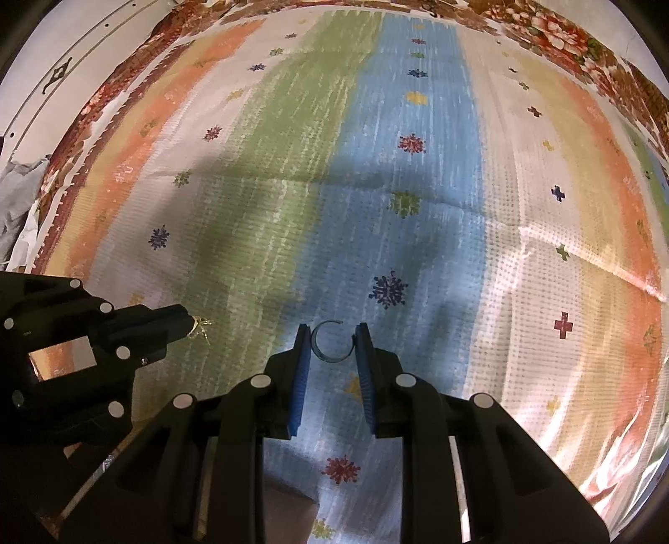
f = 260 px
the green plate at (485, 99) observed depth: Green plate not found
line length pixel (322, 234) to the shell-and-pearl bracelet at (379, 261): No shell-and-pearl bracelet in this image
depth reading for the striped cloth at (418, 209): 6.4 in
